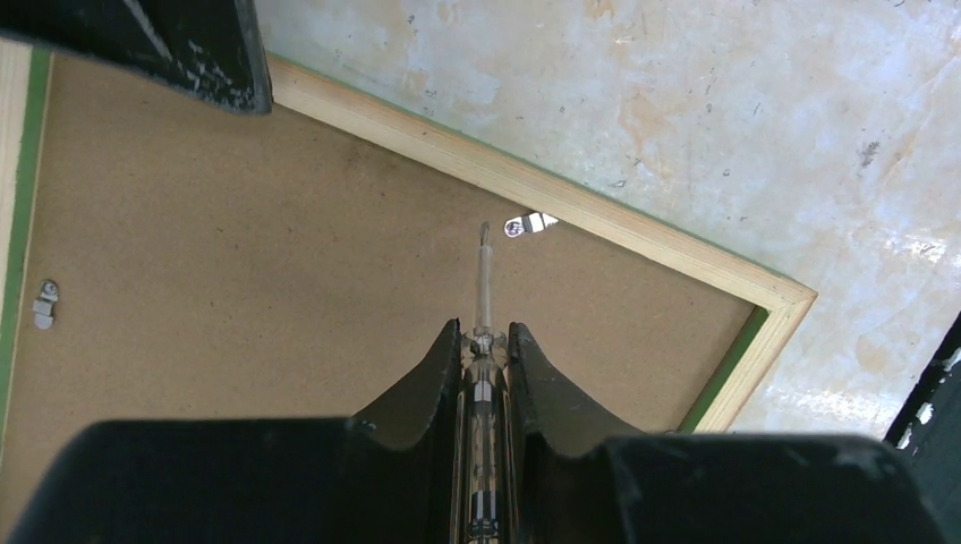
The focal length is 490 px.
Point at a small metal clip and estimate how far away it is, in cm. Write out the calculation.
Location: (535, 221)
Edges: (504, 231), (552, 217)
Span in the image = √((552 − 504)² + (231 − 217)²) = 50 px
True span ≈ 2.1 cm
Depth = focal length × true span ÷ span in the image = 490 × 2.1 ÷ 50 = 20.6 cm
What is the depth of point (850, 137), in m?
0.205
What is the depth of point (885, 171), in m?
0.209
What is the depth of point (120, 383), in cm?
23.1
